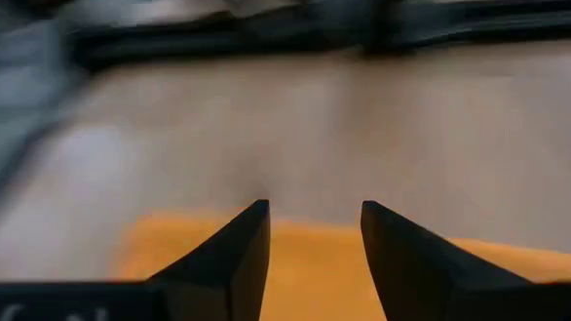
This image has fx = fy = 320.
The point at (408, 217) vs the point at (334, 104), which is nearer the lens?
The point at (408, 217).
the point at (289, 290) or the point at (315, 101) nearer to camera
The point at (289, 290).
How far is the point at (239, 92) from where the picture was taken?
Approximately 12.7 inches.
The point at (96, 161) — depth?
Approximately 11.5 inches.
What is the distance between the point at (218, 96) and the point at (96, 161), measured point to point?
Approximately 5.1 inches.
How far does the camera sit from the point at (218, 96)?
Approximately 12.8 inches.
